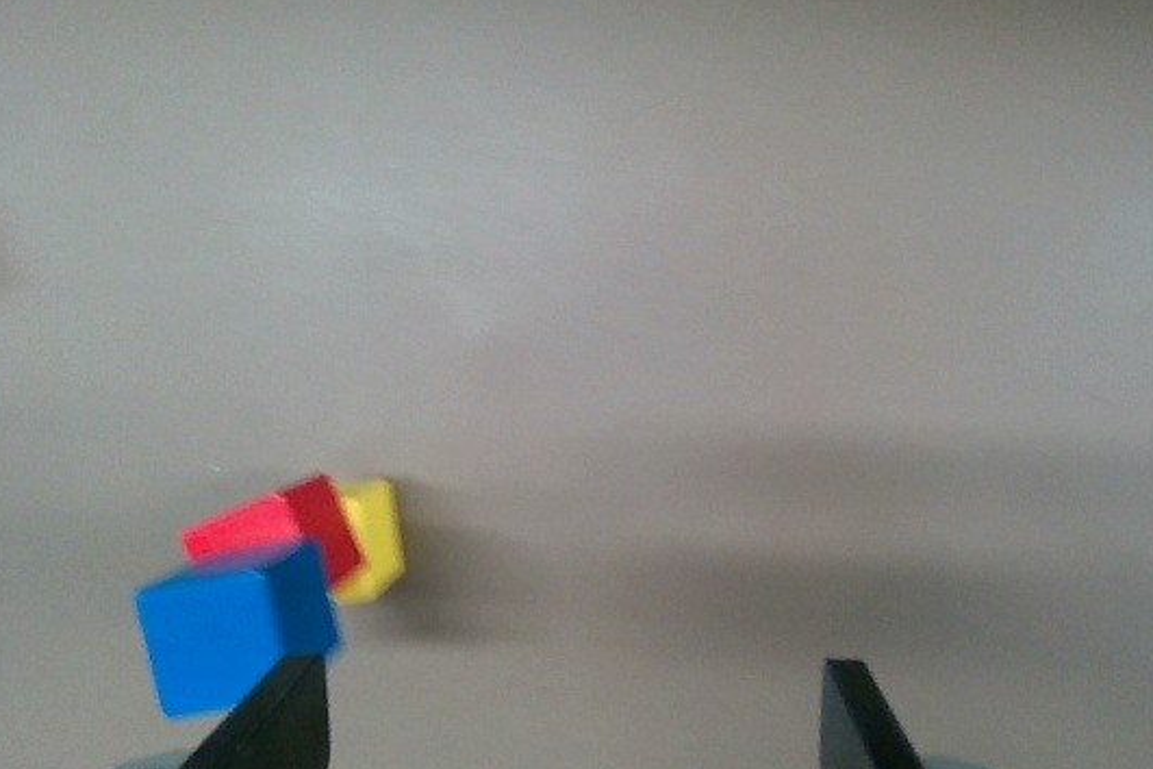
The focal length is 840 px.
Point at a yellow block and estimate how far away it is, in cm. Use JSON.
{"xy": [365, 500], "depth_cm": 42.7}
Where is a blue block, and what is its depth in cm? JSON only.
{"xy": [222, 620], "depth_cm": 30.6}
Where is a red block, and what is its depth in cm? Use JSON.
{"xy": [302, 511], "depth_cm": 36.6}
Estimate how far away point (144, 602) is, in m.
0.307
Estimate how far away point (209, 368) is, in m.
0.446
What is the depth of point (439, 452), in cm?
44.7
